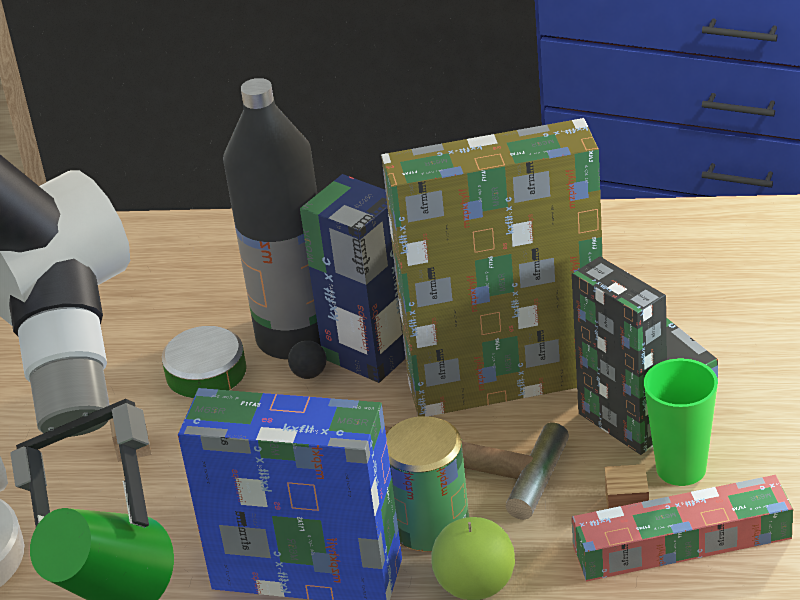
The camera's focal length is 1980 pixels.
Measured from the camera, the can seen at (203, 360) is 204 centimeters away.
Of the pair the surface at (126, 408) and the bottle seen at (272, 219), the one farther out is the bottle seen at (272, 219).
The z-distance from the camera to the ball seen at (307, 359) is 203 centimeters.
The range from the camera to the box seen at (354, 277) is 196 centimeters.
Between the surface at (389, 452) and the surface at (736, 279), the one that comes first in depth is the surface at (389, 452).
